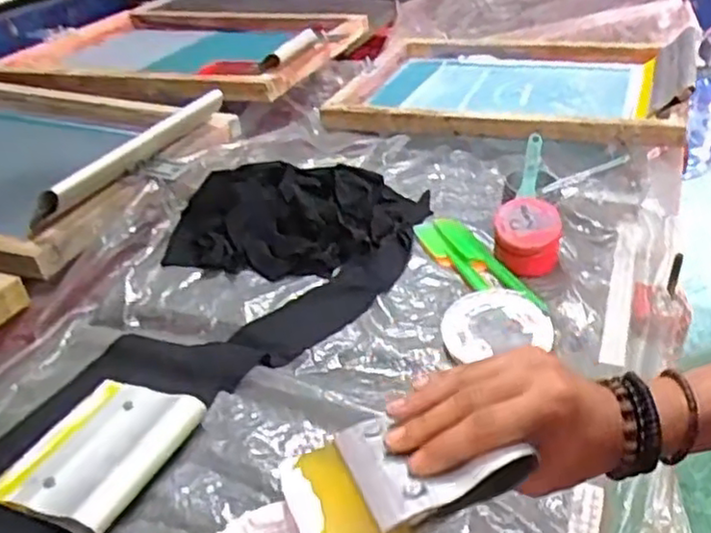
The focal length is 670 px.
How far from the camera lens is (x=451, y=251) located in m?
0.964

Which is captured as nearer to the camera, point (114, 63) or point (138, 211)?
point (138, 211)

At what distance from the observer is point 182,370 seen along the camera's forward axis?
0.798 m

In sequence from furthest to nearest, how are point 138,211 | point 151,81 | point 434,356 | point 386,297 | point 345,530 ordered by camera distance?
1. point 151,81
2. point 138,211
3. point 386,297
4. point 434,356
5. point 345,530

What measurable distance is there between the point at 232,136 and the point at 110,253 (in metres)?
0.405

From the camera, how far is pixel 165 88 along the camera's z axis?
1461 millimetres

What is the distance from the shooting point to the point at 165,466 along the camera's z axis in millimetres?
699

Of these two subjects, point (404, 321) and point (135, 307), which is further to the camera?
point (135, 307)

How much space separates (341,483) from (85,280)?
0.679 meters

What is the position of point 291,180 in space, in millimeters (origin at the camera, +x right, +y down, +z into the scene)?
(-92, -131, 1067)

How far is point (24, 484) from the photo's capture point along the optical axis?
0.678 meters

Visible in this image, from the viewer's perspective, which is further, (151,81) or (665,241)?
(151,81)

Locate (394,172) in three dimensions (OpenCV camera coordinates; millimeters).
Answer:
(73, -162, 1175)

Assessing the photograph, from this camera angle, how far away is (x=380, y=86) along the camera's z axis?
1.596m

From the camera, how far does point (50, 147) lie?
1528 mm

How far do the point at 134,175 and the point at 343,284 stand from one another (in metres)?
0.393

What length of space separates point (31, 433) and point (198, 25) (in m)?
1.440

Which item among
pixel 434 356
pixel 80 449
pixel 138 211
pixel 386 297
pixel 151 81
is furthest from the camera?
pixel 151 81

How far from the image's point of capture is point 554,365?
1.279ft

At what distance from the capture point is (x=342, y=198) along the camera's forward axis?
1012mm

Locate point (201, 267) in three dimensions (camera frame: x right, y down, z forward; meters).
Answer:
(-0.204, 0.003, 0.981)

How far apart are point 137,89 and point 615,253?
1.004 metres

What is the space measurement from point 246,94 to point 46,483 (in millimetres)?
849
